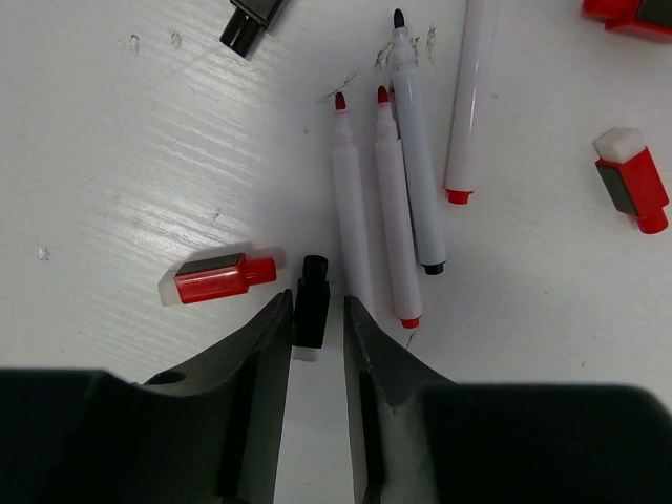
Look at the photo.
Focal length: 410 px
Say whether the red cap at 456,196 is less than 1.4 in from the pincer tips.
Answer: no
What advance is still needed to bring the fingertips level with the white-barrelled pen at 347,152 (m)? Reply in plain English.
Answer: Along the tool axis, the white-barrelled pen at 347,152 sits beyond the tool tip by 0.034 m.
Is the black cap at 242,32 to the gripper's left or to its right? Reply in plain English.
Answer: Relative to the gripper, the black cap at 242,32 is on the left.
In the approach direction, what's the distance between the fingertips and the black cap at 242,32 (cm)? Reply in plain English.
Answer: Counting only the direction the gripper points, the black cap at 242,32 is ahead of the jaw tips by 4.5 cm.
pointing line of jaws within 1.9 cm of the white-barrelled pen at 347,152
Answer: no
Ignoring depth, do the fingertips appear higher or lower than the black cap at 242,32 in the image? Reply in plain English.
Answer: In the image, the fingertips appear lower than the black cap at 242,32.
